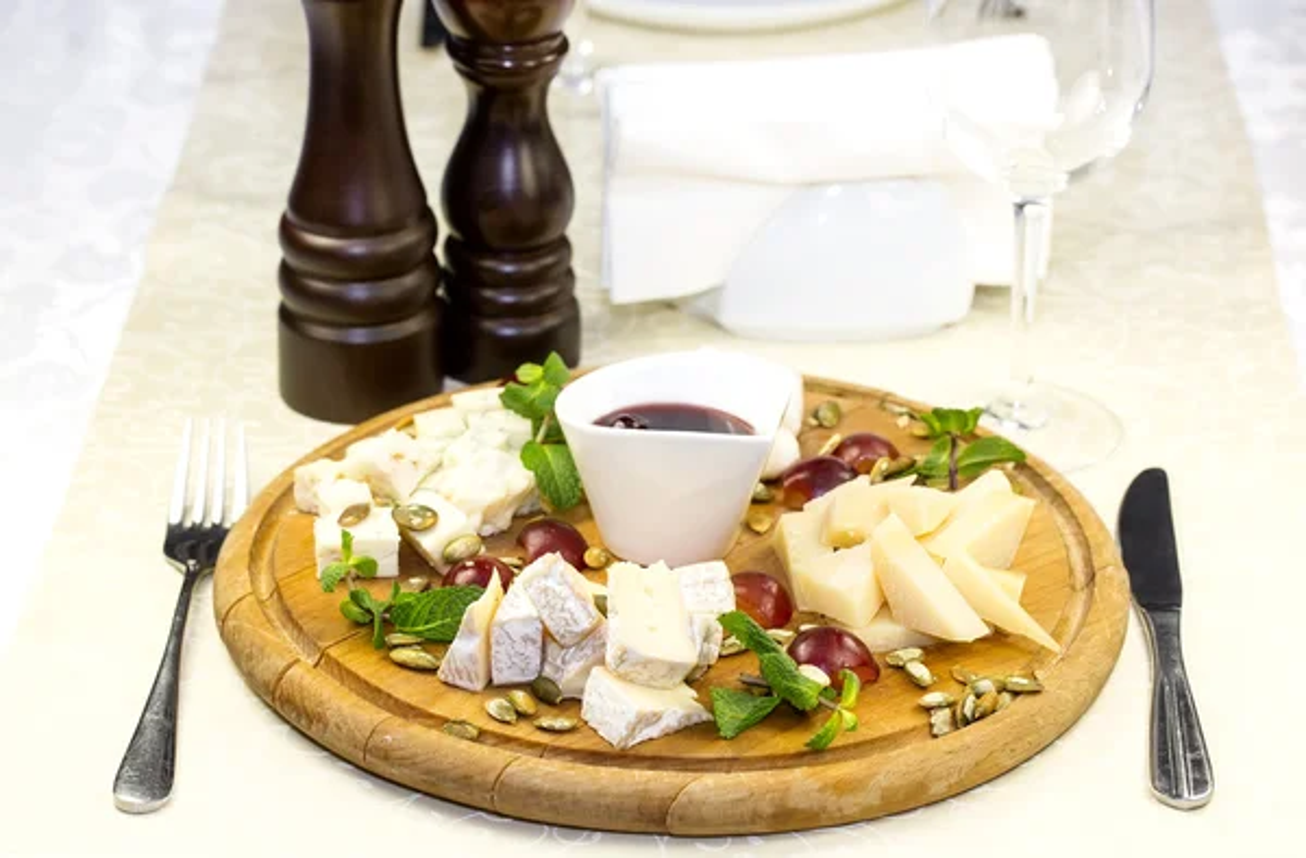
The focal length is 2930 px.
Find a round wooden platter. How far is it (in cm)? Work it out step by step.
Position in the image: (691, 758)
Opposite edges: (240, 667), (1102, 680)
Size in the image = sqrt((1102 - 240)**2 + (680 - 667)**2) = 862 px
Actual size ~ 23.6 cm
Distance from the camera = focal length * actual size / size in the image = 2930 * 23.6 / 862 = 80.2 cm
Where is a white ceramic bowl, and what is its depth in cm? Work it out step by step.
Position in the image: (673, 464)
Opposite edges: (604, 541), (749, 356)
Size in the image = sqrt((749 - 604)**2 + (541 - 356)**2) = 235 px
Actual size ~ 7.1 cm
Distance from the camera = focal length * actual size / size in the image = 2930 * 7.1 / 235 = 88.5 cm
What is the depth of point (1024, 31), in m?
0.923
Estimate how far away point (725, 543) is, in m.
0.888
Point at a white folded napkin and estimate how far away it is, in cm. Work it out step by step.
Position in the image: (791, 144)
Opposite edges: (608, 192), (1052, 92)
Size in the image = sqrt((1052 - 608)**2 + (192 - 92)**2) = 455 px
Actual size ~ 16.2 cm
Distance from the camera = focal length * actual size / size in the image = 2930 * 16.2 / 455 = 104.3 cm
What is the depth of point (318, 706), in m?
0.813
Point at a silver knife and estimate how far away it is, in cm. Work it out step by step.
Position in the image: (1163, 634)
Opposite edges: (1141, 473), (1185, 809)
Size in the image = sqrt((1185 - 1141)**2 + (809 - 473)**2) = 339 px
Actual size ~ 9.9 cm
Distance from the camera = focal length * actual size / size in the image = 2930 * 9.9 / 339 = 85.6 cm
